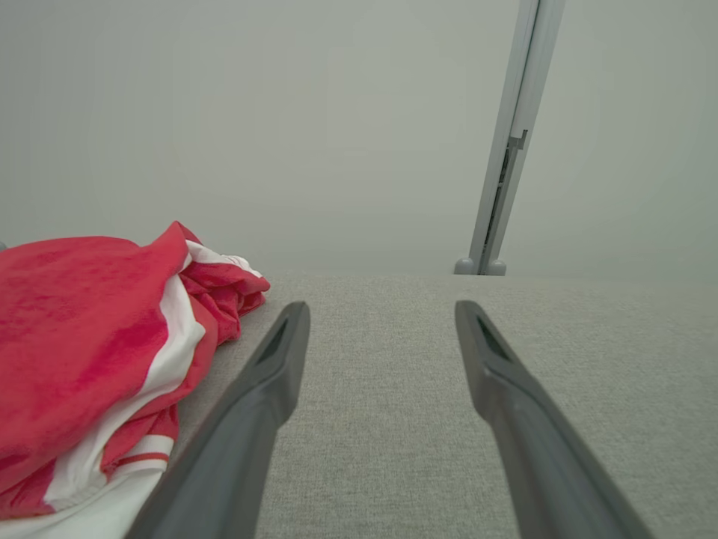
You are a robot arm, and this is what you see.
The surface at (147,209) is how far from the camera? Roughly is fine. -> about 72 centimetres
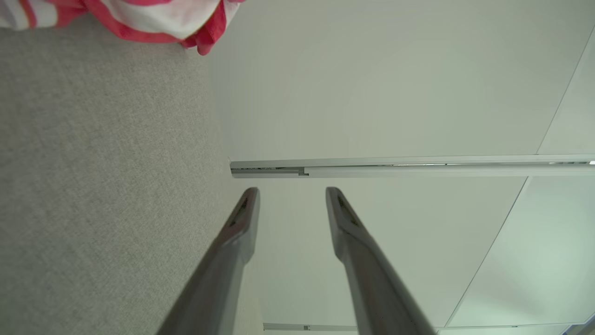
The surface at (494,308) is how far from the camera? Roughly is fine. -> about 113 centimetres
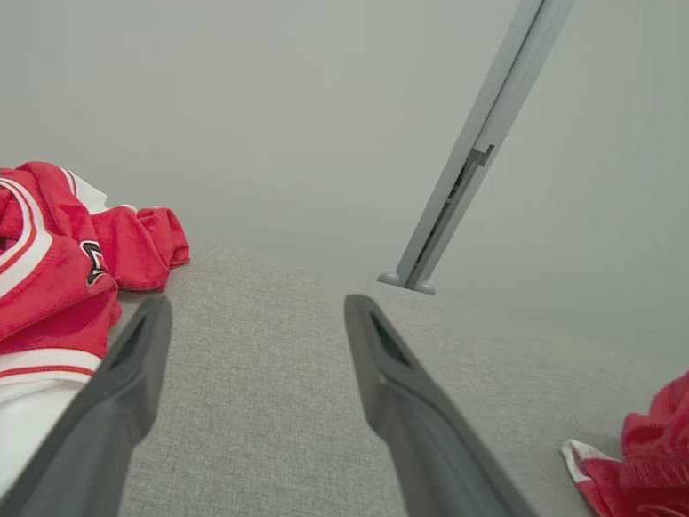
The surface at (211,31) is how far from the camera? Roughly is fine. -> about 64 centimetres
